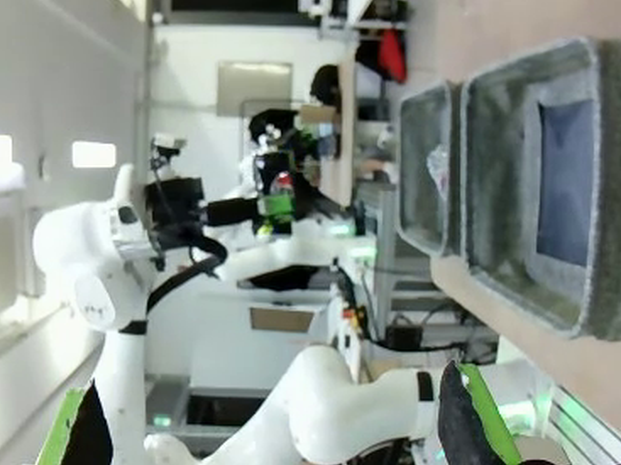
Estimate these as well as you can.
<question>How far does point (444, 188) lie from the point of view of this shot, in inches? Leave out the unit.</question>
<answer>33.0</answer>
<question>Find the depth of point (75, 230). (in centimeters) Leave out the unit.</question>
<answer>75.2</answer>
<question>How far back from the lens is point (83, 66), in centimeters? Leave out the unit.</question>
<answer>392.3</answer>
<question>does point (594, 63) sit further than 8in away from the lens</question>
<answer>Yes</answer>
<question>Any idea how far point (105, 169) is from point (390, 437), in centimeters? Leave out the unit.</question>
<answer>398.6</answer>
